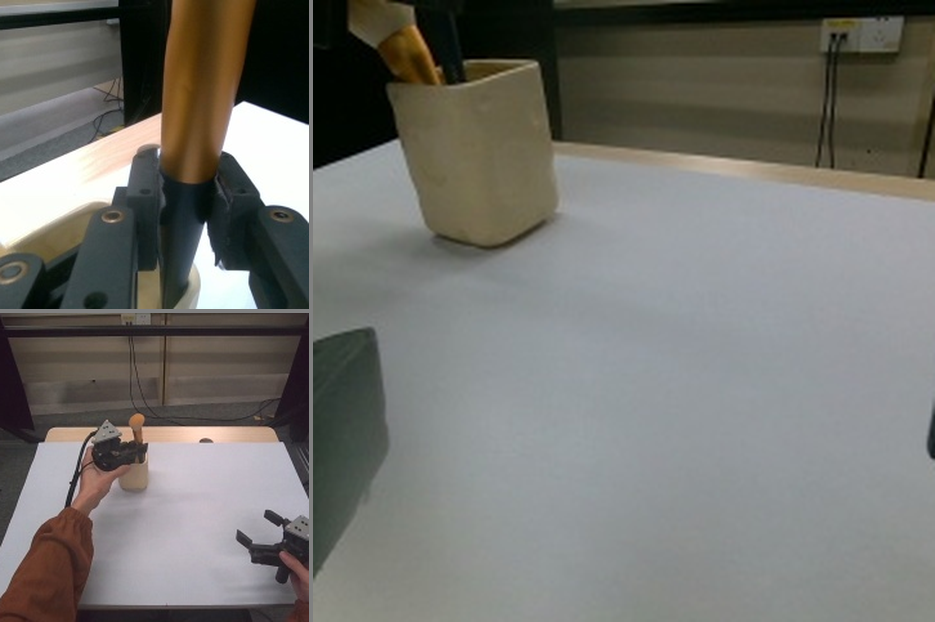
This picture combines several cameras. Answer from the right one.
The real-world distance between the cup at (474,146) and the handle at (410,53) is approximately 7.3 centimetres.
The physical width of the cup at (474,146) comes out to 9.8 centimetres.
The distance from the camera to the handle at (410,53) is 34.9 centimetres.
